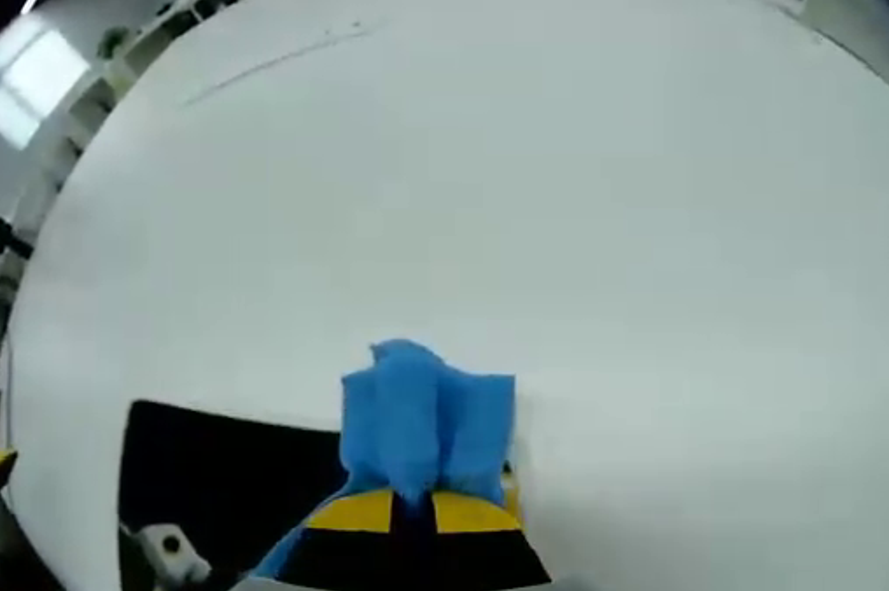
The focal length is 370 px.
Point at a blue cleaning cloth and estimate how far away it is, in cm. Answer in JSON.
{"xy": [427, 424], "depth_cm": 11.0}
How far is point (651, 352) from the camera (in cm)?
12.6
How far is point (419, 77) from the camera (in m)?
0.23
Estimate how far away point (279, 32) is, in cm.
37.6
